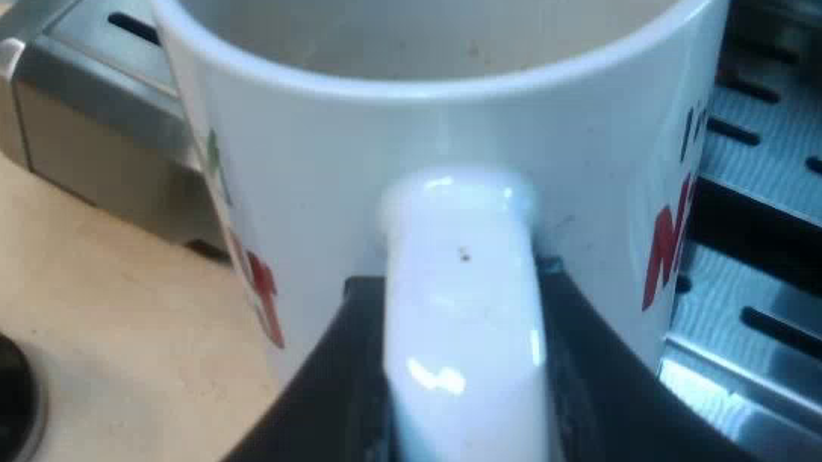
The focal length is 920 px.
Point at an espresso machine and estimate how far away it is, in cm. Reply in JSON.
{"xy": [790, 361], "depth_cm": 20.5}
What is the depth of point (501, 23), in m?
0.181
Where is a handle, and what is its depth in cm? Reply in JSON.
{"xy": [463, 350], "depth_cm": 9.0}
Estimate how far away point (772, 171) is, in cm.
23.6
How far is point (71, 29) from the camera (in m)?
0.265
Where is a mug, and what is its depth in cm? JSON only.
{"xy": [441, 9], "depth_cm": 18.1}
